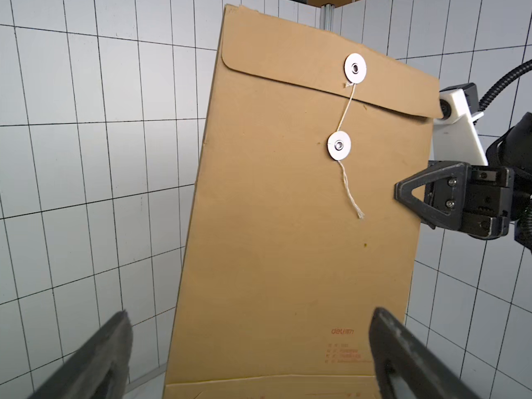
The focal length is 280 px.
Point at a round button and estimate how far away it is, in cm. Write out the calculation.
Position in the image: (353, 64)
Edges: (355, 53), (355, 83)
Size in pixels = 83 - 53 = 30 px
Real size ≈ 2.5 cm
Distance from the camera = focal length * real size / size in pixels = 280 * 2.5 / 30 = 23.3 cm
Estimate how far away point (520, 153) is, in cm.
30.4
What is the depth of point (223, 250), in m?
0.213
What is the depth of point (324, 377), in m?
0.249
